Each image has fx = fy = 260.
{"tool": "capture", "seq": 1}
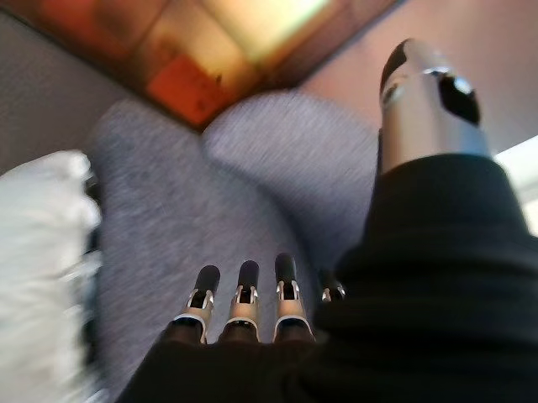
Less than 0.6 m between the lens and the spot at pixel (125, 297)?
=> Yes.
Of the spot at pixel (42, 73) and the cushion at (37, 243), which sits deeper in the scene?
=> The spot at pixel (42, 73).
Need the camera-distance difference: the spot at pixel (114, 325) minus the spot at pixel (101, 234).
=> Roughly -0.048 m.
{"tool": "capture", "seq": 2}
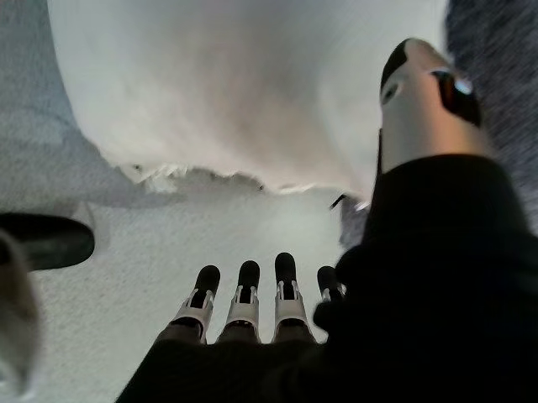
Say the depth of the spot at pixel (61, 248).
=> Its depth is about 0.287 m.
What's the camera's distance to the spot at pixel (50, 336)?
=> I'd estimate 0.300 m.
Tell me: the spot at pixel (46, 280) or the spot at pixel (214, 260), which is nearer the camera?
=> The spot at pixel (46, 280) is nearer.
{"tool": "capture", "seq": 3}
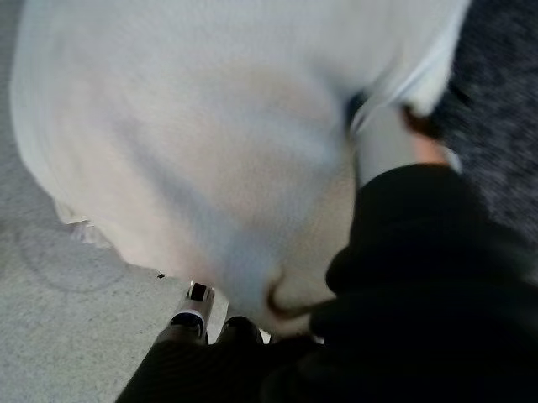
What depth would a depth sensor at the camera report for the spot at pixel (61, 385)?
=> About 0.271 m from the camera.
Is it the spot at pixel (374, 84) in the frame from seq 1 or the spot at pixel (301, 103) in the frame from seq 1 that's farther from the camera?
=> Farther: the spot at pixel (374, 84) in the frame from seq 1
